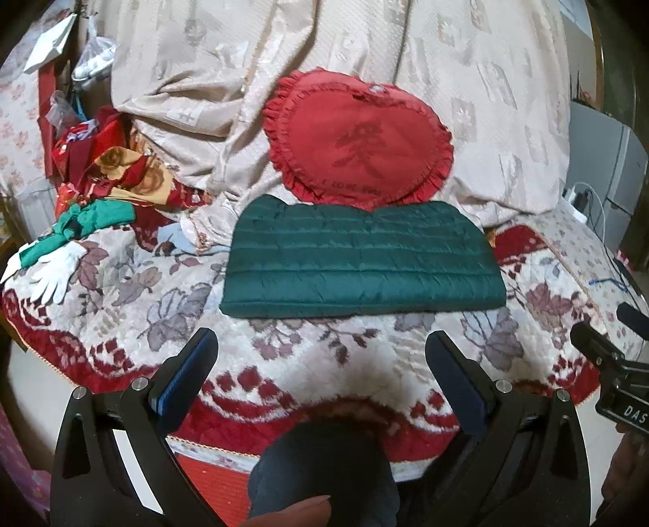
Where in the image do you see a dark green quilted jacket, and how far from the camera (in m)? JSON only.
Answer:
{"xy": [361, 260], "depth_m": 0.340}

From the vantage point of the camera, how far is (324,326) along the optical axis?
34.4cm

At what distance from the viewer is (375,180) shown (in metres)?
0.52

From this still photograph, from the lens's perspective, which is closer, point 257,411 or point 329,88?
point 257,411

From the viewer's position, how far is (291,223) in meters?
0.41

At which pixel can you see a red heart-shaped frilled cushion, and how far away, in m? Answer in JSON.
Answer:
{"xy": [361, 142], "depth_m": 0.479}

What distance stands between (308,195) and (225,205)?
0.19 metres

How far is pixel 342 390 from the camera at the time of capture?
0.902ft

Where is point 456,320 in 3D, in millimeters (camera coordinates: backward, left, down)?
(-350, -213, 87)

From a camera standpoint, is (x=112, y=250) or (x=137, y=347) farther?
(x=112, y=250)

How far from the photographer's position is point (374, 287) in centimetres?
31.8

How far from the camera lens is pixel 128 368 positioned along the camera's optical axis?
0.27 meters

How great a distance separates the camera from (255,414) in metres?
0.26

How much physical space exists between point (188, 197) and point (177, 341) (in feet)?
1.48

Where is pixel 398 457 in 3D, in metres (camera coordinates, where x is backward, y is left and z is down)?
(-0.226, -0.092, 0.231)

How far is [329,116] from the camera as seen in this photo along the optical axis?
454 millimetres

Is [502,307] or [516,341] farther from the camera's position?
[502,307]

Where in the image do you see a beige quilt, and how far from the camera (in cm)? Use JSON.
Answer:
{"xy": [203, 81], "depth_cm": 51.3}

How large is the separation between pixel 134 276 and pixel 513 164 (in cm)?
100.7

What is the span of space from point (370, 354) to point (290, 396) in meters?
0.12

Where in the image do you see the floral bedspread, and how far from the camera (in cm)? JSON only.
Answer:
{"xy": [122, 300], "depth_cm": 36.9}
